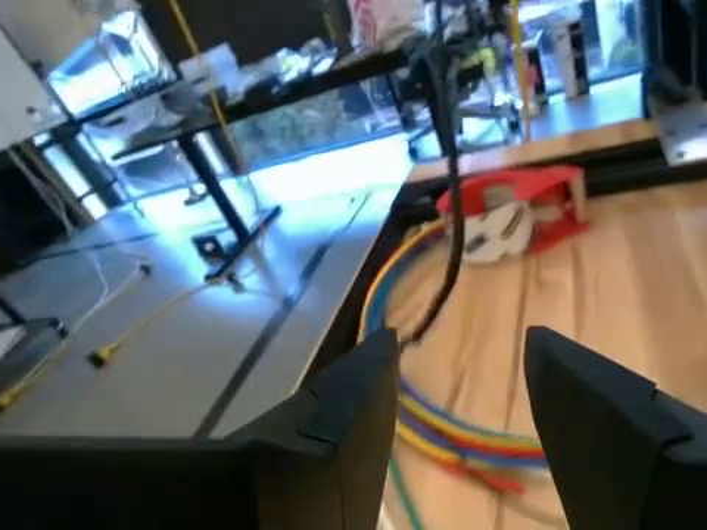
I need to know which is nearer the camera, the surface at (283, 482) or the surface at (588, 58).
The surface at (283, 482)
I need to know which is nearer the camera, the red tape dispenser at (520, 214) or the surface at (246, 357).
The red tape dispenser at (520, 214)
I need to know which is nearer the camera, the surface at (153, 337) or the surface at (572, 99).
The surface at (153, 337)
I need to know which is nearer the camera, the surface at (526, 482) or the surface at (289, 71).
The surface at (526, 482)
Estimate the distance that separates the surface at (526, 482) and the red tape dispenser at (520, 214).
0.24 metres
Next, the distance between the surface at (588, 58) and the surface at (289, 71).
1.89 metres
